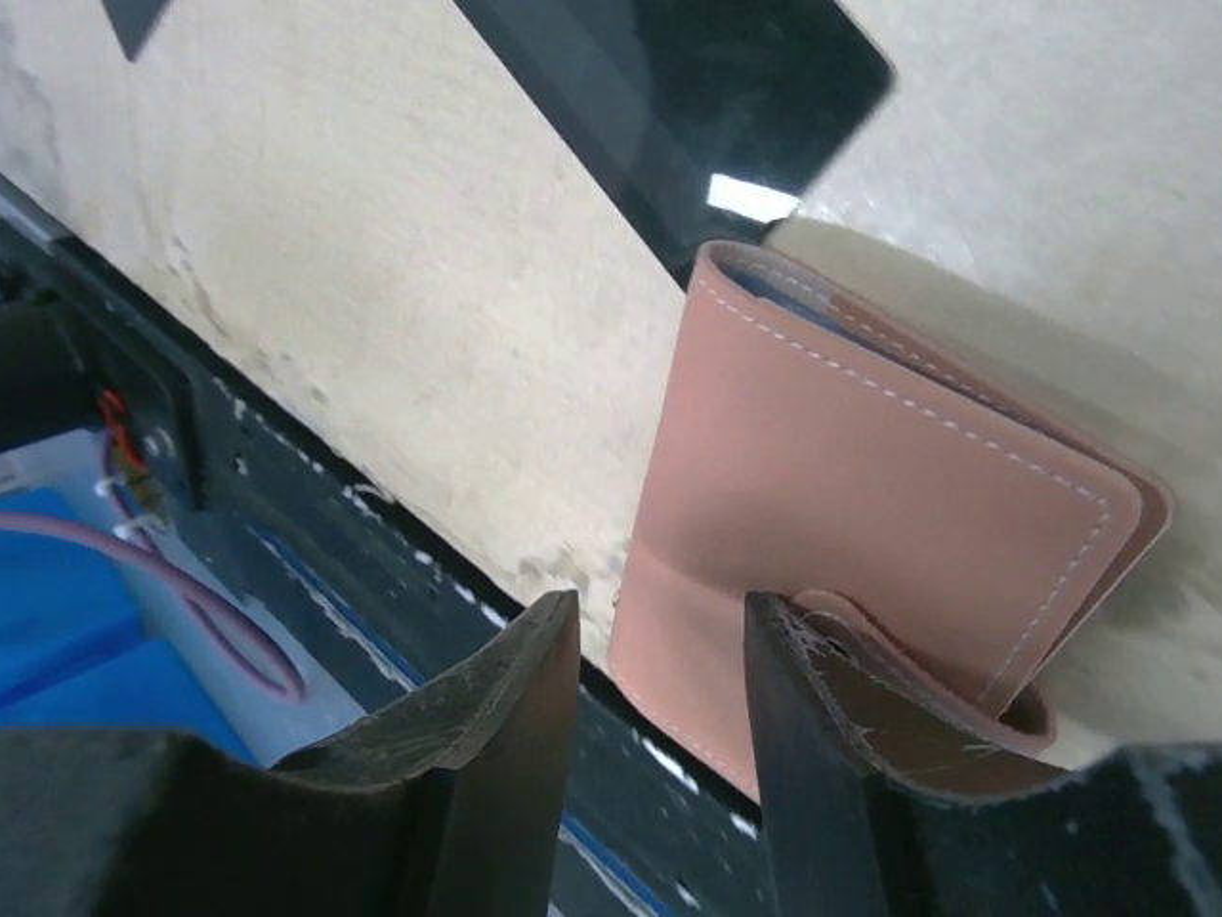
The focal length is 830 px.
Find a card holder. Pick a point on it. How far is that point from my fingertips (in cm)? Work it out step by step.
Where the fingertips would meet: pixel (658, 617), depth ≈ 14.8 cm
Card holder: pixel (869, 486), depth ≈ 12.4 cm
Forward = object depth − fingertip depth = 12.4 − 14.8 = -2.4 cm
Right of the fingertips ≈ 3.2 cm
Down from the fingertips ≈ -2.4 cm
Distance = √(forward² + right² + down²) = √((-2.4)² + 3.2² + (-2.4)²) = 4.7 cm
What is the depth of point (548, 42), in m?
0.151
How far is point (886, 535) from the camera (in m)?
0.125
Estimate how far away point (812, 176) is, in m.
0.128
